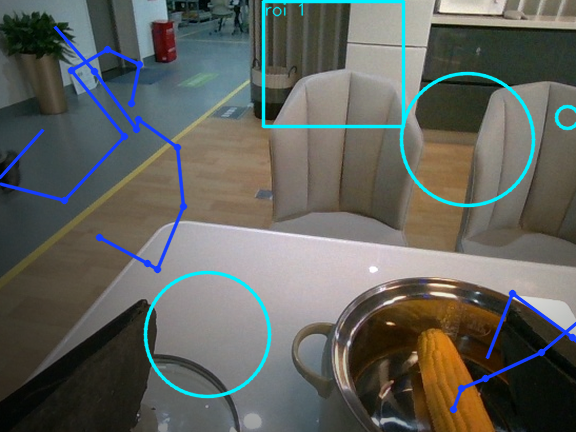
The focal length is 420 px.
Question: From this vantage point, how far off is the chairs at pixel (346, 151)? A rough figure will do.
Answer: 5 feet

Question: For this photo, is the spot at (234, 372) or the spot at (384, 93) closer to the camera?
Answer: the spot at (234, 372)

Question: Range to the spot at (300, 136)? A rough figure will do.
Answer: 5 feet

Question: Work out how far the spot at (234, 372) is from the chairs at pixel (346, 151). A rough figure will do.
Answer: 3 feet

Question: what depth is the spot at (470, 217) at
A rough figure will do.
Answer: 4 feet

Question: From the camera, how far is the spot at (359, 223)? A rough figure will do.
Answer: 5 feet

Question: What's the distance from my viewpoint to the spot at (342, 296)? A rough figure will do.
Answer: 2 feet

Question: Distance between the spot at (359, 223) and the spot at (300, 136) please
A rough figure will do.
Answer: 1 foot

